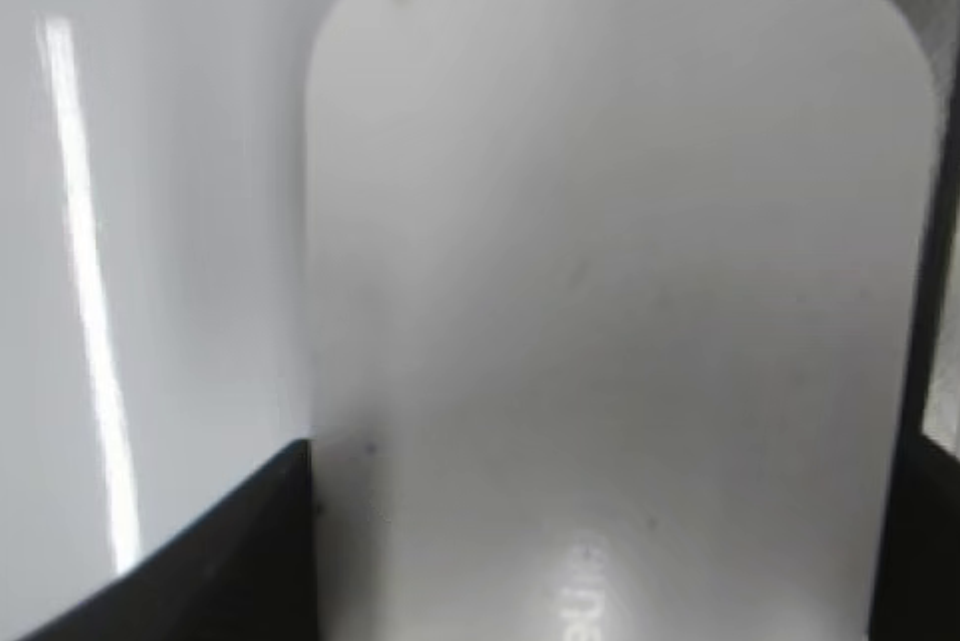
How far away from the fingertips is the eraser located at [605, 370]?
About 27 millimeters straight-line.
